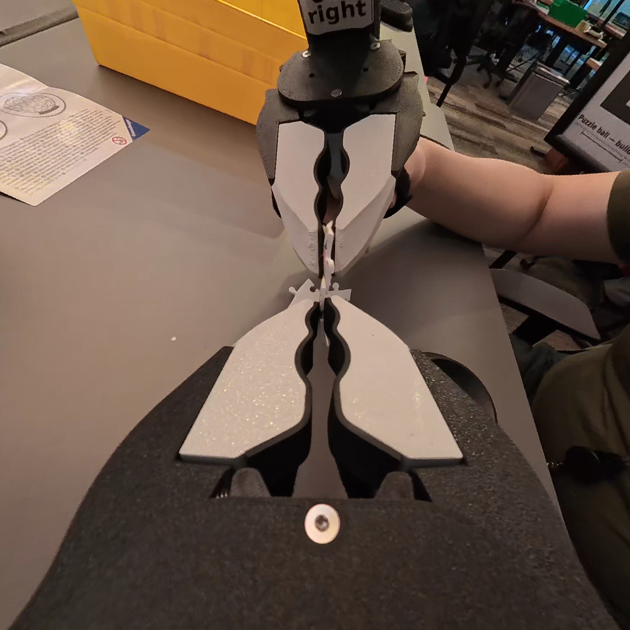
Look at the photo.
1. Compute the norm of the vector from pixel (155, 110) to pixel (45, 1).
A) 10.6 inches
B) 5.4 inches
A
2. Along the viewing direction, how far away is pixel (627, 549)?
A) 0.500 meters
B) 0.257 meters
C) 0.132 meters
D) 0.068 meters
B
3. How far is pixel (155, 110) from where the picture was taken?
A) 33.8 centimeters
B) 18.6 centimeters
A
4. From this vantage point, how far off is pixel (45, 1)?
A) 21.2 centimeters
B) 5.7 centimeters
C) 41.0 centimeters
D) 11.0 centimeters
C
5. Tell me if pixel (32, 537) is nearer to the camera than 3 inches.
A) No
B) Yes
A
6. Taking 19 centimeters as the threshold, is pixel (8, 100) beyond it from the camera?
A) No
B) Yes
B
